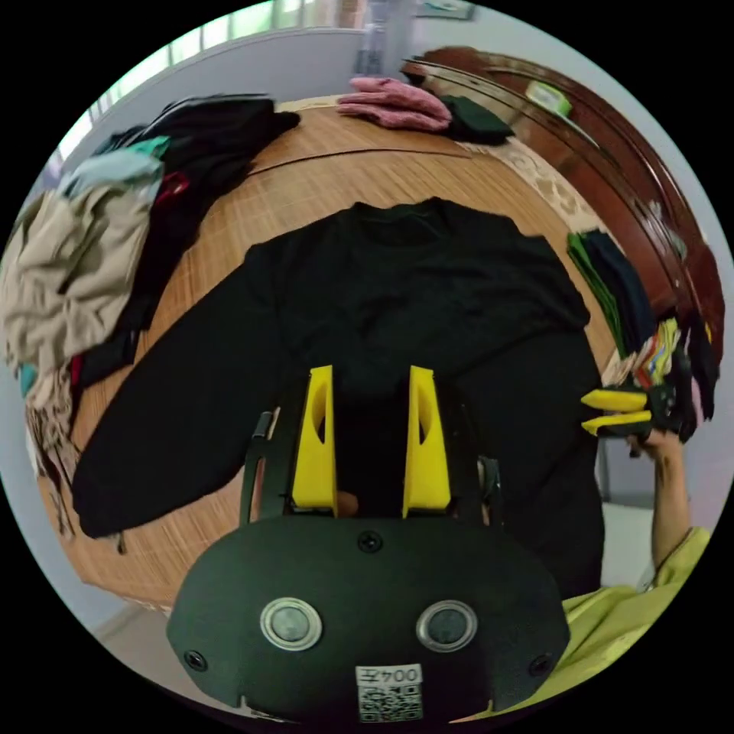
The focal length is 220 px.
[INFO] the spot at (388, 193) to the spot at (443, 362) depth separation: 9.1 cm
[INFO] greater camera distance (the spot at (401, 198), the spot at (213, 524)): The spot at (401, 198)
[INFO] camera depth of the spot at (275, 310): 26.1 cm
[INFO] distance from camera to the spot at (310, 244): 29.3 cm
[INFO] the spot at (460, 312) camera range: 28.5 cm
[INFO] the spot at (275, 310) distance from the spot at (460, 312): 25.5 cm
